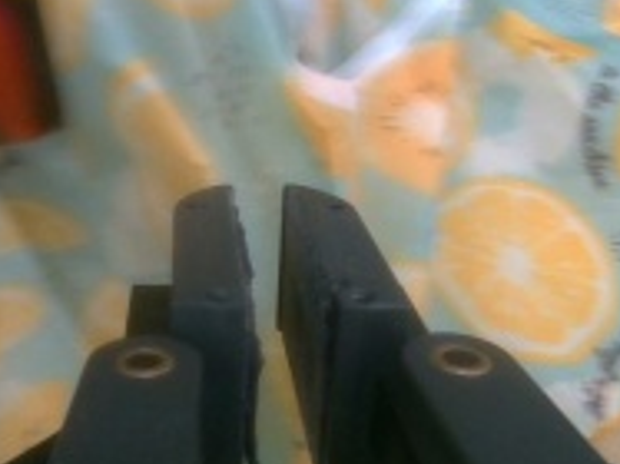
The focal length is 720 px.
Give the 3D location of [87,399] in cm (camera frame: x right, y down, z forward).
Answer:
(-1.9, 1.4, 6.0)

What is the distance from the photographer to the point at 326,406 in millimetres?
80

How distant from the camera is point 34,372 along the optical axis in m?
0.17

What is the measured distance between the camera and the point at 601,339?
190 millimetres

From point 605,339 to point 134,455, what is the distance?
15.9 cm

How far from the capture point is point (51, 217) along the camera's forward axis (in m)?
0.18

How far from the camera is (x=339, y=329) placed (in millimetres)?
78

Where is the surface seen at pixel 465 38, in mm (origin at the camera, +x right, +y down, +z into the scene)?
(41, -53, 203)

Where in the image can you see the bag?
(548, 246)

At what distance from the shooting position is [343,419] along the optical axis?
0.08 m

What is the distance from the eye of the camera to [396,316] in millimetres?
79

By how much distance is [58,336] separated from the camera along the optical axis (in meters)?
0.17
